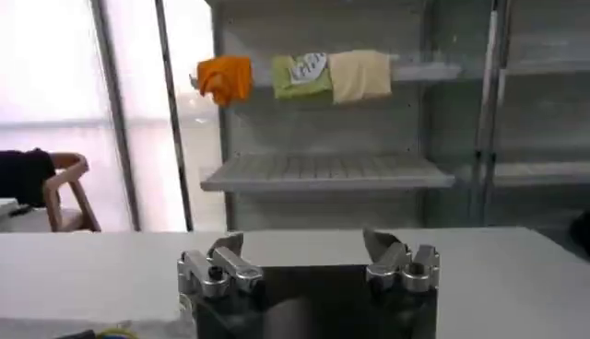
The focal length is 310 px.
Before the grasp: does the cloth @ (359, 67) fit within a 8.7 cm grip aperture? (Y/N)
N
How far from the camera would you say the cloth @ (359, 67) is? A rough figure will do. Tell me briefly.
The distance between the lens and the cloth @ (359, 67) is 99 cm.
